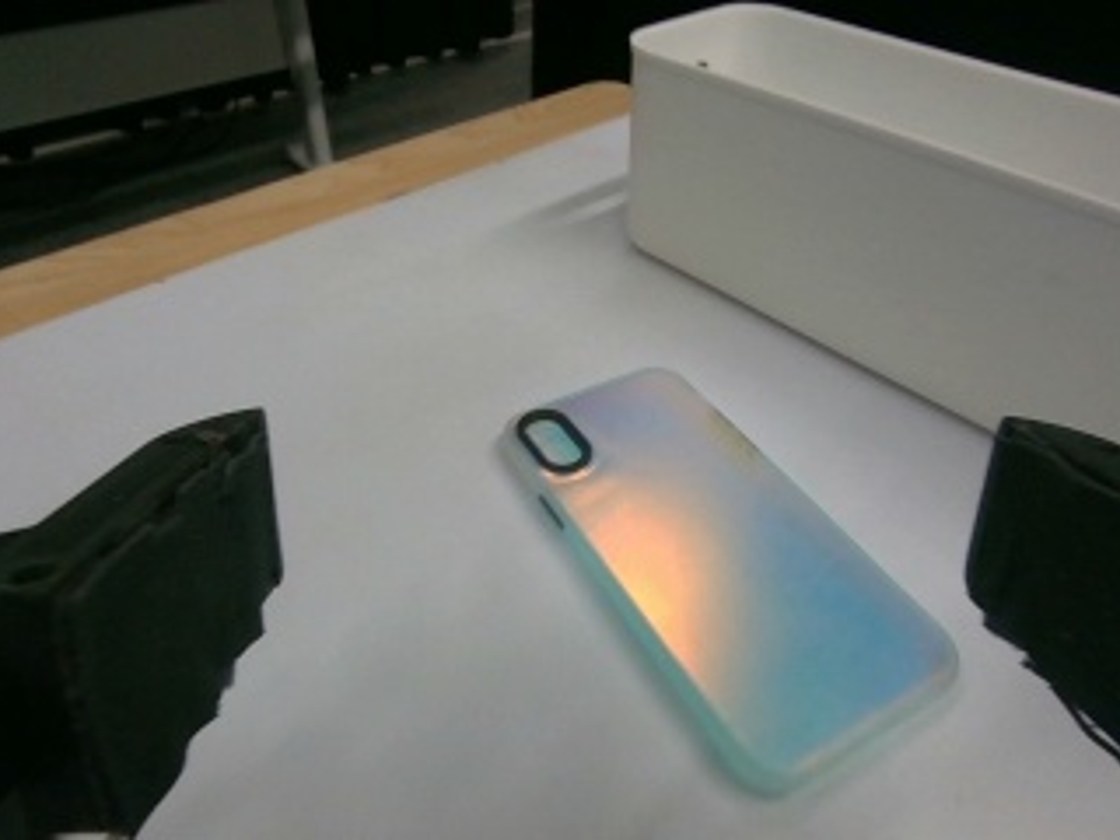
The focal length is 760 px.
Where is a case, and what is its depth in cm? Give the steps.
Position in the image: (722, 568)
Edges: (605, 382), (863, 744)
Size in the image = √((863 − 605)² + (744 − 382)²) = 445 px
Physical size ≈ 15.1 cm
Distance from the camera = focal length × physical size ÷ size in the image = 760 × 15.1 ÷ 445 = 25.8 cm
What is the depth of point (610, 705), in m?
0.20
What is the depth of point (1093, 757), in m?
0.20
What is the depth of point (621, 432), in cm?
27.7
